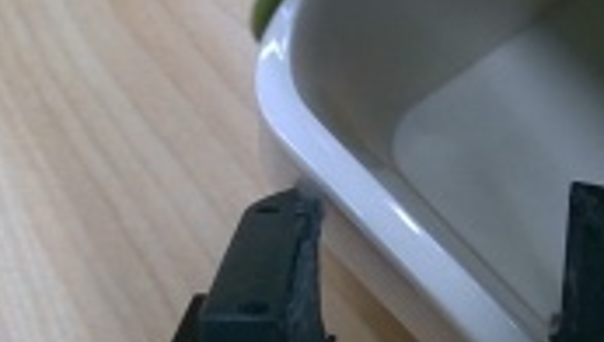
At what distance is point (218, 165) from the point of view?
17.3 centimetres

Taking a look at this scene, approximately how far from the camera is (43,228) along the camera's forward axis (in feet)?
0.535

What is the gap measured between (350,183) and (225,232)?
0.066 metres

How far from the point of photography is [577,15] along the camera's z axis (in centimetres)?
20.5

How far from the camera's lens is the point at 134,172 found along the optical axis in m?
0.171

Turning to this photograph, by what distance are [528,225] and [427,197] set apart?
25 mm

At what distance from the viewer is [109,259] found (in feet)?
0.528

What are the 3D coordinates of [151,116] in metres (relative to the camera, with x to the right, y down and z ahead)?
(-0.034, -0.012, 0.178)

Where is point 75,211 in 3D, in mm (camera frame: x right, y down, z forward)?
(-47, 9, 166)

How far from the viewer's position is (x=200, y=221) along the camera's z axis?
0.166m

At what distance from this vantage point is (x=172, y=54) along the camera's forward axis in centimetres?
18.7

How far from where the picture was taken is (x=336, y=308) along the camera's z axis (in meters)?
0.159

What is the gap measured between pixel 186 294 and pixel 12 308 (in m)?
0.033

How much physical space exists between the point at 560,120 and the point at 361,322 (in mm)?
76

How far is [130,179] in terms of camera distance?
0.170 metres

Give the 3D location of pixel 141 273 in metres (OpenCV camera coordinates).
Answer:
(-0.033, 0.021, 0.160)
